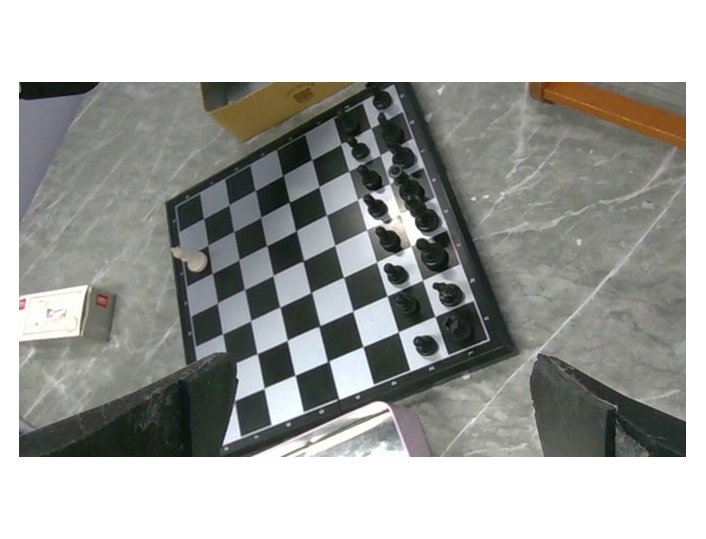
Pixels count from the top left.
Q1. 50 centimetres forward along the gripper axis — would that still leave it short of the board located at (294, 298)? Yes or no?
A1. no

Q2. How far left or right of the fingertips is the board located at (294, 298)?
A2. left 8.8 centimetres

